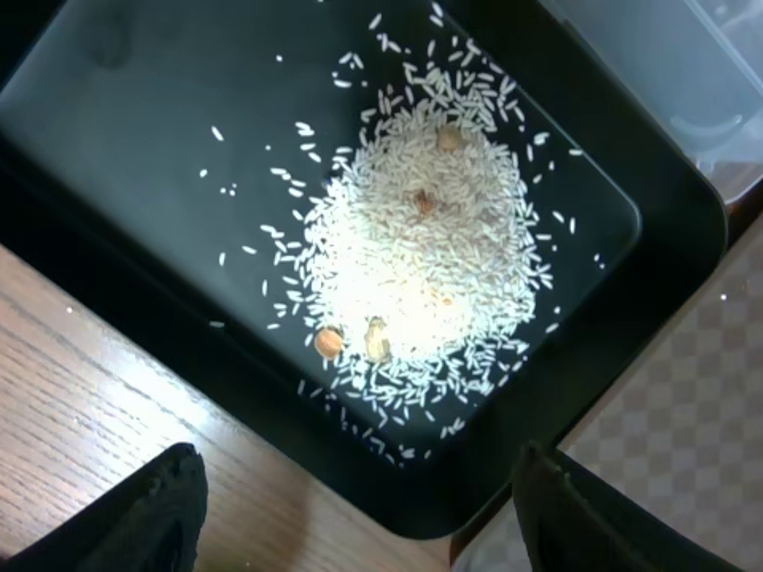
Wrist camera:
Input: To center the gripper on the black tray at <77, 232>, go left or right?
A) right
B) left
Output: B) left
Input: How much more must the gripper move forward for its fingers to be level with the black tray at <77, 232>?
A) 7 centimeters
B) 14 centimeters
C) 28 centimeters
D) 3 centimeters
Output: B) 14 centimeters
